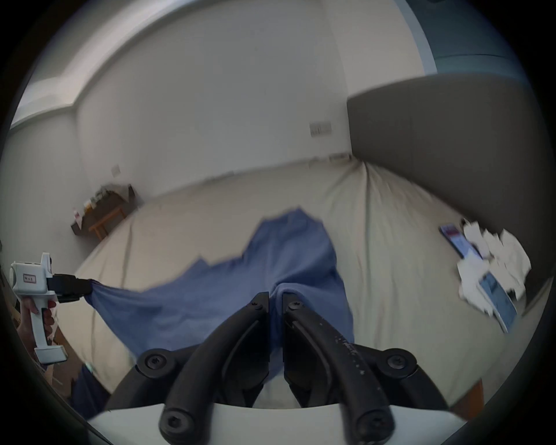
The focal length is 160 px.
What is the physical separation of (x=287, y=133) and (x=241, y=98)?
1.574 feet

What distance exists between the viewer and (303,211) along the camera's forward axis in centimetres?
53.1

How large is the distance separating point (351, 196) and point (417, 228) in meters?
0.281

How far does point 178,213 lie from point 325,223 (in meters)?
0.747

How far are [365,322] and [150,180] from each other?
6.326 ft

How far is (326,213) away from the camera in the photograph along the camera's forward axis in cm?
51.5

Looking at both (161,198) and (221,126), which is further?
(161,198)

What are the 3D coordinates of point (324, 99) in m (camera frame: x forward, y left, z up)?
(1.044, -0.370, 0.985)

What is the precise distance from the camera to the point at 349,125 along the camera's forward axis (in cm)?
110.5

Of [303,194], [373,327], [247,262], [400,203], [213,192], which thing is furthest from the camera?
[213,192]

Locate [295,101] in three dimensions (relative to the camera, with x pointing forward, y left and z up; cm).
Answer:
(105.7, -13.3, 94.9)

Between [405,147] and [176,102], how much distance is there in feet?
5.464

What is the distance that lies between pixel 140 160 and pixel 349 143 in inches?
79.24

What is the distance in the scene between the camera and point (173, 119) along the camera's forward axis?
1.056 metres

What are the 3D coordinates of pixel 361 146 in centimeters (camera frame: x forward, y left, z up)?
(101.7, -60.6, 55.4)

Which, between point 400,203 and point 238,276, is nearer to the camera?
point 238,276

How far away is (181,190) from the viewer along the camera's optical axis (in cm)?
127.0

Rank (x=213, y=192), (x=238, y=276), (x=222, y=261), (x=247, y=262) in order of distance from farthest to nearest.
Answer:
(x=213, y=192) → (x=222, y=261) → (x=247, y=262) → (x=238, y=276)

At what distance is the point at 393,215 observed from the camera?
16.86 inches

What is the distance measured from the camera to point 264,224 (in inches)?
19.24

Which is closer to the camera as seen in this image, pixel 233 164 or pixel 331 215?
pixel 331 215

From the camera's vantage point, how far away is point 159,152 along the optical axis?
1191 mm

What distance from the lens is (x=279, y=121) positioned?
1.144m
